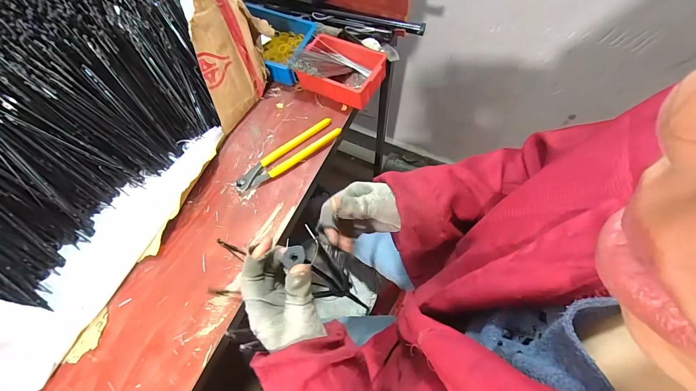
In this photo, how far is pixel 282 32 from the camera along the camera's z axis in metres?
0.620

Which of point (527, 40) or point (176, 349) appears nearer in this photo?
point (176, 349)

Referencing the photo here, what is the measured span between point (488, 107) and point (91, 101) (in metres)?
0.890

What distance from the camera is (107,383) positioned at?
1.366ft

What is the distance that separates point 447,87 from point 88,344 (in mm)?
939

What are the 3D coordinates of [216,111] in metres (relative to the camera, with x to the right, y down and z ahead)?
(-0.223, -0.142, 0.526)

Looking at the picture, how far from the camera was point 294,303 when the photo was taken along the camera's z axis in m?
0.280

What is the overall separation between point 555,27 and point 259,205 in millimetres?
688

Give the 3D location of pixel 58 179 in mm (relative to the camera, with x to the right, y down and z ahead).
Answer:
(-433, -23, 462)

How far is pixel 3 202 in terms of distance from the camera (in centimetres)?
42.6

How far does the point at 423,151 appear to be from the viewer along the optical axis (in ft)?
3.847

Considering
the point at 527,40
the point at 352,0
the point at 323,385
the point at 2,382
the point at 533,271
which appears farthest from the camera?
the point at 527,40

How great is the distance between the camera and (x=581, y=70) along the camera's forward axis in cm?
69.6

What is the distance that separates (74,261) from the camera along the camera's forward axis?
485 mm

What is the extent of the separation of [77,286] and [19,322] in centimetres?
8.4

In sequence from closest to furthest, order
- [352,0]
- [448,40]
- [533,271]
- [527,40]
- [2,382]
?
[533,271], [2,382], [352,0], [527,40], [448,40]

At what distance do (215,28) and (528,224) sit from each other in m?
0.500

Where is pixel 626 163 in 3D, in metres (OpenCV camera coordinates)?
(0.193, -0.022, 0.215)

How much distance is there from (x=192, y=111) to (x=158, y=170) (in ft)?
0.388

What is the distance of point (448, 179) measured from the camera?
34.9 cm

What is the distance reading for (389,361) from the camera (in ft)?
1.437

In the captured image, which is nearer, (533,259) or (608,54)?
(533,259)

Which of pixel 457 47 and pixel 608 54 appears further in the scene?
pixel 457 47
